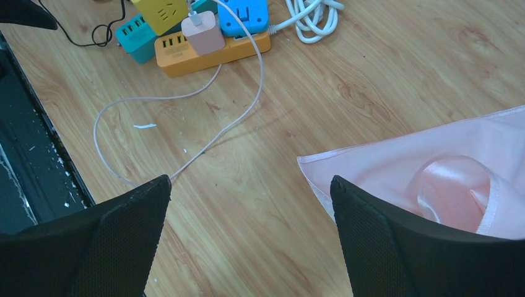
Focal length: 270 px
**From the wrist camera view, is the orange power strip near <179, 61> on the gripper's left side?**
Yes.

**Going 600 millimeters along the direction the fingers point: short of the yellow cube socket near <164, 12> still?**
No.

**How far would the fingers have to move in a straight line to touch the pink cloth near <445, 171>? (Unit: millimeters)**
The gap between the jaw tips and the pink cloth near <445, 171> is about 266 millimeters.

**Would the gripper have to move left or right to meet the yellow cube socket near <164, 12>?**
With the gripper as reference, the yellow cube socket near <164, 12> sits to the left.

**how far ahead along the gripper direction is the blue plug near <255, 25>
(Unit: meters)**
To be level with the blue plug near <255, 25>, the gripper must still advance 0.256 meters.

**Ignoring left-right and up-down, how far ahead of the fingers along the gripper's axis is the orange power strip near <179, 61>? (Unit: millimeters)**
Counting only the direction the gripper points, the orange power strip near <179, 61> is ahead of the jaw tips by 239 millimeters.

